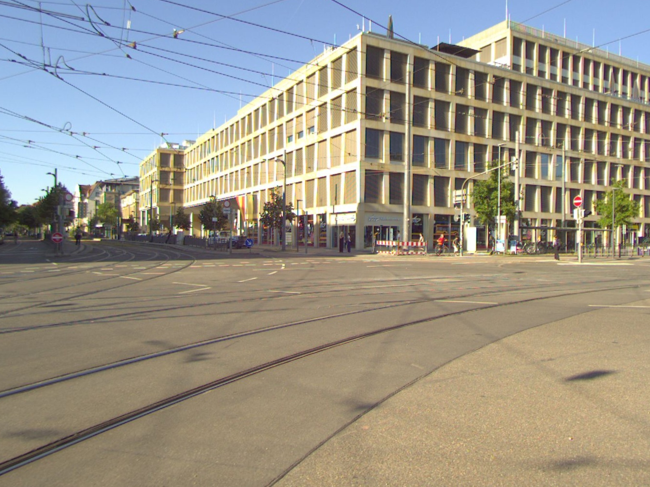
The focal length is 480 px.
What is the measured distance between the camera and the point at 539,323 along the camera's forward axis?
310 inches

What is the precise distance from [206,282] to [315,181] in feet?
127

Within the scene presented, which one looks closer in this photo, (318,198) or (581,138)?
(318,198)

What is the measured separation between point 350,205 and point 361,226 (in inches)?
90.8

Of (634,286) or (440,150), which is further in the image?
(440,150)

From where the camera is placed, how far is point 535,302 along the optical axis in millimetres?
10103

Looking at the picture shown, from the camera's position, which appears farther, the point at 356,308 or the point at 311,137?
the point at 311,137

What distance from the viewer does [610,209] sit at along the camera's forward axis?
51222mm

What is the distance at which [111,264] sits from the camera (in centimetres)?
1868

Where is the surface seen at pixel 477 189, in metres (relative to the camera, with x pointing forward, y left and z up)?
(43.08, -13.73, 4.70)

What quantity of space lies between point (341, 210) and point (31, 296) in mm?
37781

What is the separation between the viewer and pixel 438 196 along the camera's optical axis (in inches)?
1918

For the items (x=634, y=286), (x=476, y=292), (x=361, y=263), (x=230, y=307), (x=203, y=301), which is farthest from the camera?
(x=361, y=263)

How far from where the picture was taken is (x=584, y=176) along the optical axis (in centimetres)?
6062

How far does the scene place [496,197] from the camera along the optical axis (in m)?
39.1

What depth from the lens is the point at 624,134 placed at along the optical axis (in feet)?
213

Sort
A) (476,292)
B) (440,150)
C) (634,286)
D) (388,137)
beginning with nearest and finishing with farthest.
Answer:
(476,292) → (634,286) → (388,137) → (440,150)

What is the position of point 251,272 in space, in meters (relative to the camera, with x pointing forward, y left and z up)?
(15.83, 2.44, -0.93)

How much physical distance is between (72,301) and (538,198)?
5602 centimetres

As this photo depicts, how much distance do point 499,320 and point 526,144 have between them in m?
52.3

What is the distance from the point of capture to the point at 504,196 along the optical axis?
141 ft

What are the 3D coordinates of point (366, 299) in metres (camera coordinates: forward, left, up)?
(10.22, -0.89, -1.15)

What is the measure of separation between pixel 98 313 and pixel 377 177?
127ft
